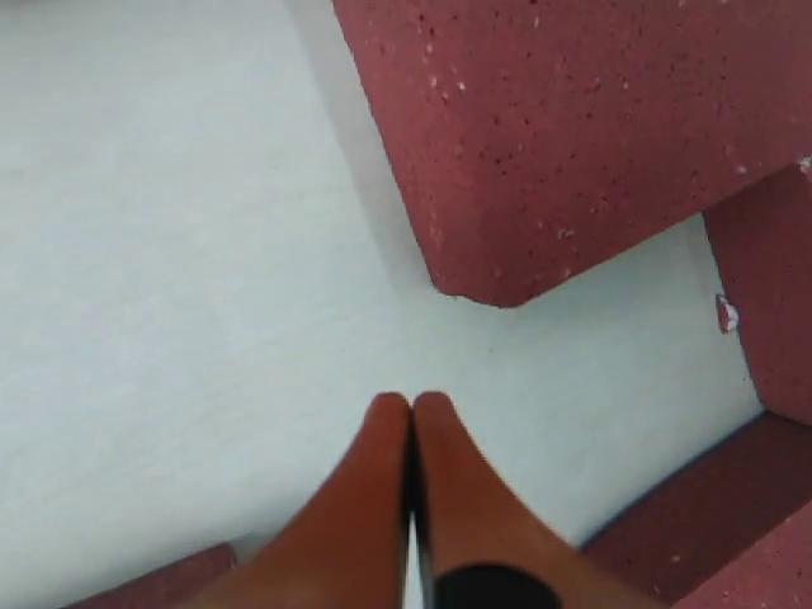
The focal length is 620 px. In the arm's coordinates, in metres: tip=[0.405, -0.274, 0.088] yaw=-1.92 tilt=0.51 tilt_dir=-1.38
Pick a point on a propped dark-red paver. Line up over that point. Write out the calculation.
Propped dark-red paver: pixel (553, 132)
Spot straight below the gripper: (288, 348)
Error right in the picture ≈ 0.060 m
Error up in the picture ≈ 0.066 m
Picture right, in the arm's axes = (cos(yaw), sin(yaw)) = (cos(-1.92), sin(-1.92)) = (-0.342, -0.940)
Picture up, in the arm's axes = (-sin(yaw), cos(yaw)) = (0.940, -0.342)
Move = error right · picture right + error up · picture up = 0.060 · (-0.342, -0.940) + 0.066 · (0.940, -0.342) = (0.042, -0.079) m
Goal = tip + move = (0.405, -0.274) + (0.042, -0.079) = (0.447, -0.353) m
Length of the move = √(0.042² + (-0.079)²) = 0.089 m
Already lined up (within 0.02 m)? 0.089 ≥ 0.02, so no
